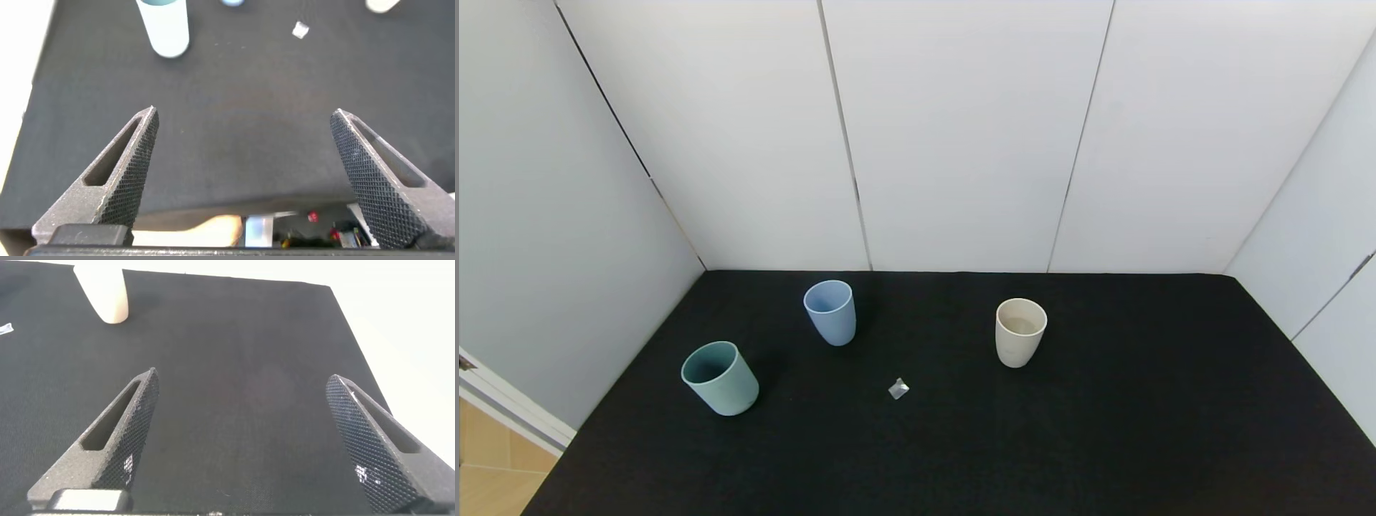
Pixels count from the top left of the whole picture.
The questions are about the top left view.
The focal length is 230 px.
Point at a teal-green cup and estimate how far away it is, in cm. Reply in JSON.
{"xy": [165, 27], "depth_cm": 33.2}
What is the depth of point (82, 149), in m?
0.32
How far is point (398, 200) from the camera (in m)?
0.07
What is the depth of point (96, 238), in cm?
6.0
